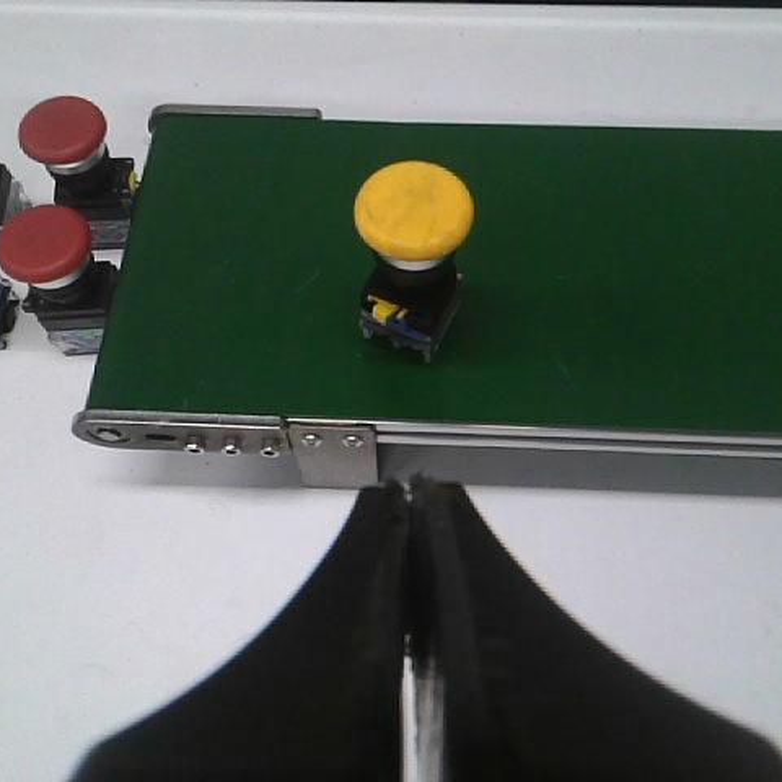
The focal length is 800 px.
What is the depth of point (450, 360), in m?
0.311
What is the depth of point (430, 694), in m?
0.089
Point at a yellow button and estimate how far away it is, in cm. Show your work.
Position in the image: (412, 207)
Opposite edges: (354, 211), (473, 211)
Size in pixels = 473 - 354 = 119 px
Physical size ≈ 3.9 cm
Depth = focal length × physical size / size in pixels = 800 × 3.9 / 119 = 26.2 cm
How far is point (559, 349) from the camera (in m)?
0.313
